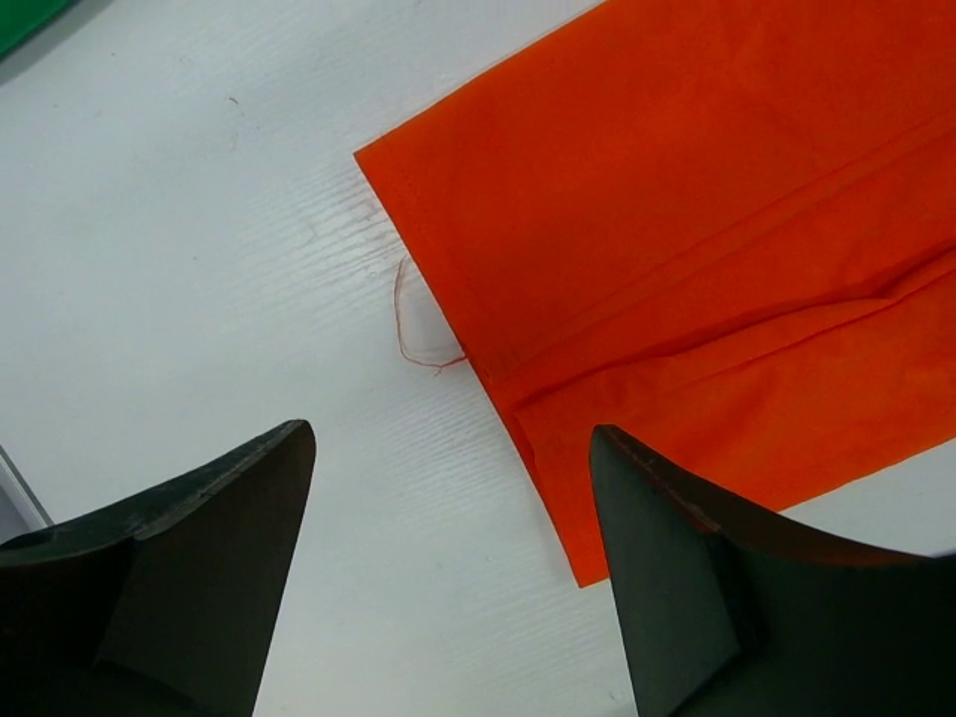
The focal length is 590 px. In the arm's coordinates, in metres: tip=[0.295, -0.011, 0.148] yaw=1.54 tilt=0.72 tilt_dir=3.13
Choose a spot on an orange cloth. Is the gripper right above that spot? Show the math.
Orange cloth: pixel (675, 223)
Where the gripper would land: (466, 359)
Error right in the picture ≈ 0.093 m
Error up in the picture ≈ 0.063 m
Picture right, in the arm's axes = (cos(yaw), sin(yaw)) = (cos(1.54), sin(1.54)) = (0.031, 1.000)
Picture up, in the arm's axes = (-sin(yaw), cos(yaw)) = (-1.000, 0.031)
Move = error right × picture right + error up × picture up = 0.093 × (0.031, 1.000) + 0.063 × (-1.000, 0.031) = (-0.060, 0.095) m
Goal = tip + move = (0.295, -0.011) + (-0.060, 0.095) = (0.235, 0.084) m
Distance to move = √((-0.060)² + 0.095²) = 0.112 m
Lined up (within 0.02 m)? 0.112 ≥ 0.02, so no
